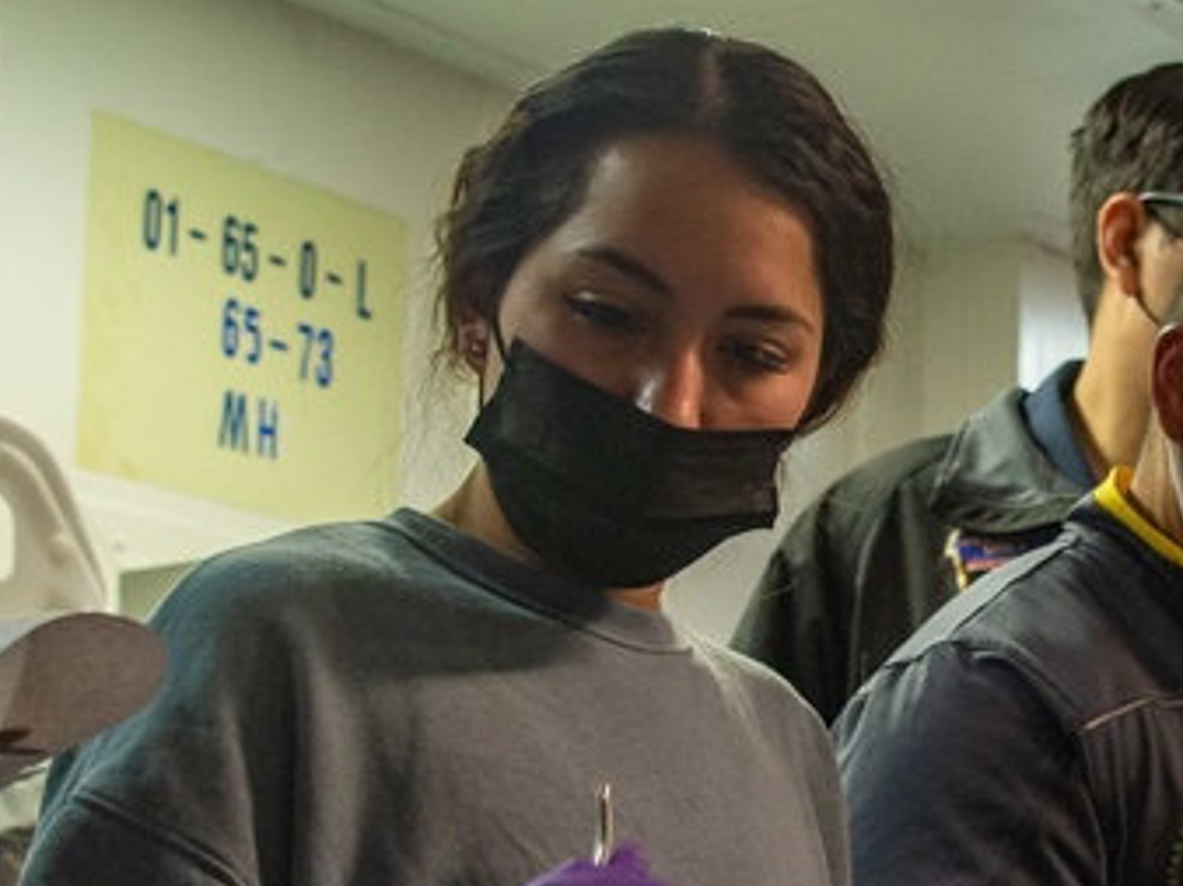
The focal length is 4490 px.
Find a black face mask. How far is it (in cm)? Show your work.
Pixel: (617, 478)
Endpoints: (463, 435), (775, 520)
Apparent size = sqrt((775 - 463)^2 + (520 - 435)^2) = 323 px
True size: about 14.4 cm
Depth = focal length * true size / apparent size = 4490 * 14.4 / 323 = 200.2 cm
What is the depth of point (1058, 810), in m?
2.19
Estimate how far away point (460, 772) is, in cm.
190.1
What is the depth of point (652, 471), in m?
2.00
